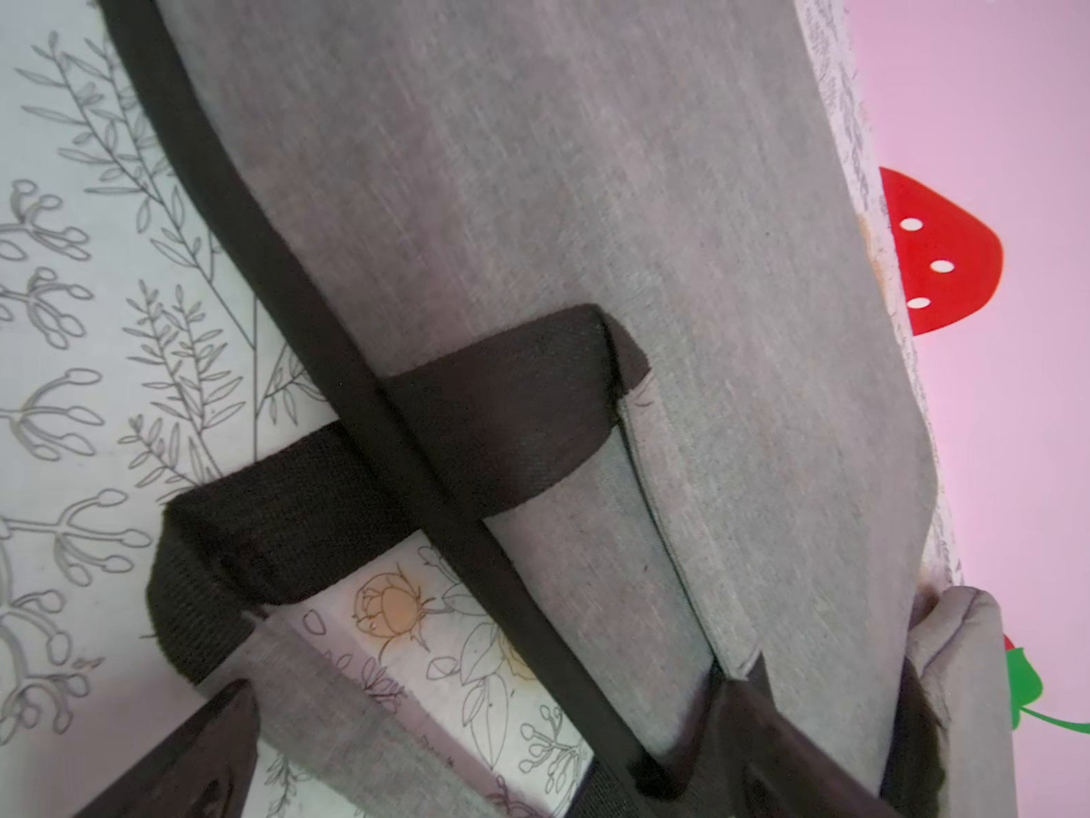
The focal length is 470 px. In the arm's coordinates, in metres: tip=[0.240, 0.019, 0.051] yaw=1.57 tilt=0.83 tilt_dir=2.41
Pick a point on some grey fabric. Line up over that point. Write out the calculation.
Grey fabric: at (954, 644)
Going straight down, the gripper lands at: (403, 642)
Error right in the image ≈ 0.349 m
Error up in the image ≈ -0.052 m
Image right, in the arm's axes = (cos(yaw), sin(yaw)) = (cos(1.57), sin(1.57)) = (0.001, 1.000)
Image up, in the arm's axes = (-sin(yaw), cos(yaw)) = (-1.000, 0.001)
Move = error right × image right + error up × image up = 0.349 × (0.001, 1.000) + (-0.052) × (-1.000, 0.001) = (0.052, 0.349) m
Target = tip + move = (0.240, 0.019) + (0.052, 0.349) = (0.292, 0.368) m
Length of the move = √(0.052² + 0.349²) = 0.353 m
Already lined up (within 0.02 m)? 0.353 ≥ 0.02, so no
